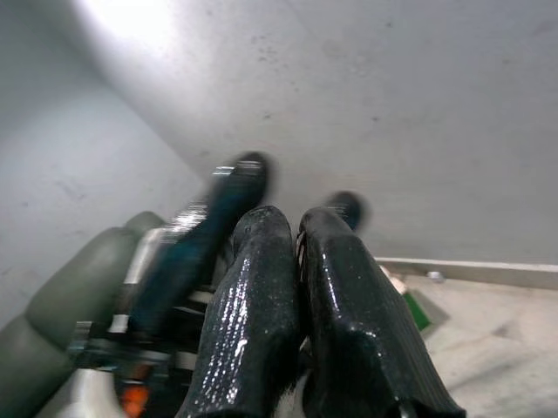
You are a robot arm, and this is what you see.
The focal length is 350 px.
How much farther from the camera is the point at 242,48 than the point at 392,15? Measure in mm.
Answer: approximately 311 millimeters
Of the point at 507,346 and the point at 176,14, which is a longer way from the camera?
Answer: the point at 176,14
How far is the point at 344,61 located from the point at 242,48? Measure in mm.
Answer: approximately 338 millimeters
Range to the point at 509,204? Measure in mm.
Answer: approximately 835 millimeters
